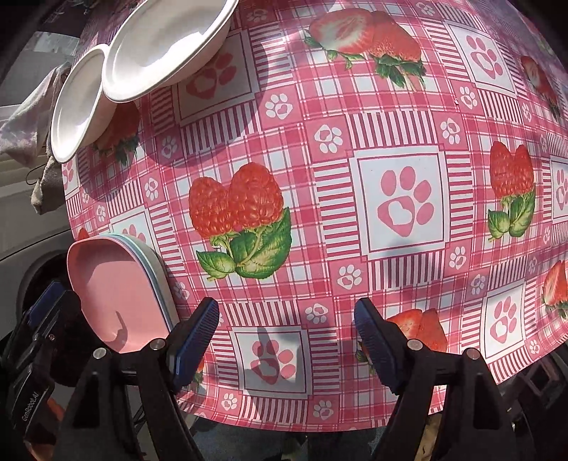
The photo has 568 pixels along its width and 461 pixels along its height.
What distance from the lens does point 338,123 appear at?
0.132 m

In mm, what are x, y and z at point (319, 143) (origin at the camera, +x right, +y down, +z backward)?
(23, -66, -138)

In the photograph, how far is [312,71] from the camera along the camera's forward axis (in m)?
0.122

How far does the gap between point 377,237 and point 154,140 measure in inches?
8.02

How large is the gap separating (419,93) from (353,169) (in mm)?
86

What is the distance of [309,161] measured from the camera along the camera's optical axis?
0.143 metres

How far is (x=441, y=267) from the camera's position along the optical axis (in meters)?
0.147

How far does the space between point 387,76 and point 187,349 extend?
0.202m

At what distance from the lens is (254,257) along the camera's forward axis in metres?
0.168

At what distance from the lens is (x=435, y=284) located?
0.151 m

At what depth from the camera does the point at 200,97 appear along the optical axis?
0.458 feet

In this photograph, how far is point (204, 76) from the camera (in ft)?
0.439

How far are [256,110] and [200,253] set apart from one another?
0.402 ft

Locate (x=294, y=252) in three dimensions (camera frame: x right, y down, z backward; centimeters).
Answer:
(0.7, 0.9, -16.2)

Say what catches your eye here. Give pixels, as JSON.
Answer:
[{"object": "pink plate", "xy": [117, 290]}]
